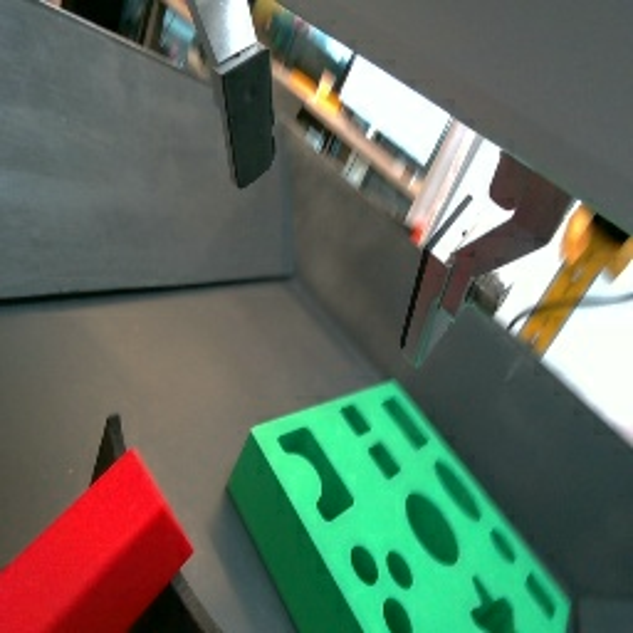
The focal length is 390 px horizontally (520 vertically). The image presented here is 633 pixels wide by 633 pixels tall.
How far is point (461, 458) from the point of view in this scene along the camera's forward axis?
515mm

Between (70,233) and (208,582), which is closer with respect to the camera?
(208,582)

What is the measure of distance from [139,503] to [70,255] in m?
0.280

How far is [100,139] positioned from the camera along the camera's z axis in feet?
1.267

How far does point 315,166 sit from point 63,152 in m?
0.373

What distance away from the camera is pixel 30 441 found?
9.94 inches

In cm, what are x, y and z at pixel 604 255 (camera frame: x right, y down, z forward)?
(37.7, -5.8, 48.8)

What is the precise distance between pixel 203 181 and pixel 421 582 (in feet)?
1.355

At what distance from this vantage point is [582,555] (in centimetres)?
45.4

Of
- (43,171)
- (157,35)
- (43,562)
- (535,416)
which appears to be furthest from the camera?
(157,35)

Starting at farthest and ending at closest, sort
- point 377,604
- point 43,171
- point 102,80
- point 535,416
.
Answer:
1. point 535,416
2. point 102,80
3. point 43,171
4. point 377,604

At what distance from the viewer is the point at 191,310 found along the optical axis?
17.29 inches

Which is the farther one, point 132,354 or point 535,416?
point 535,416

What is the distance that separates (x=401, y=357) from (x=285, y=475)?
0.320 meters

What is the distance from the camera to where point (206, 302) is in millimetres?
463

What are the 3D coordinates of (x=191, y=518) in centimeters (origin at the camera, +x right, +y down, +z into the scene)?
(-8.5, 10.9, 27.7)

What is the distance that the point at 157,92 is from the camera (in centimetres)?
45.1

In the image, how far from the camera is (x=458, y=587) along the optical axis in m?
0.293

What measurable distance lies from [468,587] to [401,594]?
7.4 centimetres

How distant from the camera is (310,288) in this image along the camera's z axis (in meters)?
0.627

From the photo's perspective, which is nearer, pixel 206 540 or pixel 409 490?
pixel 206 540

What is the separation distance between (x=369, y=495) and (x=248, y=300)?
27.7 cm

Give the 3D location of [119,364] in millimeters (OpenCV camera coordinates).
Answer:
(-164, 31, 333)
